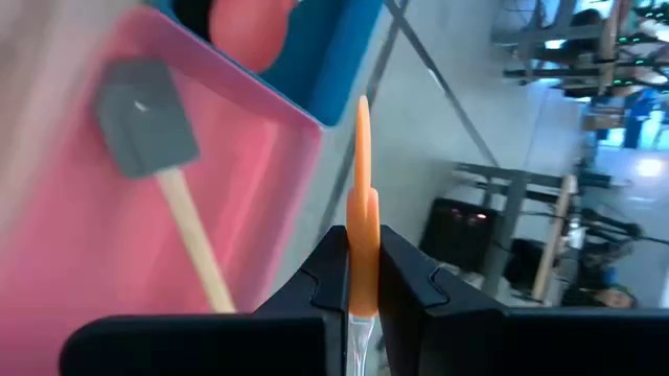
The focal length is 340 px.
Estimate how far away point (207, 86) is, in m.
0.297
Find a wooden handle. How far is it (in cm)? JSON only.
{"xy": [172, 183], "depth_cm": 26.1}
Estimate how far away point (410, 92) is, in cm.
214.9
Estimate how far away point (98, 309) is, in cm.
26.9
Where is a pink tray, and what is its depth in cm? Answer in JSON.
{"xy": [96, 264], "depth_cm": 26.2}
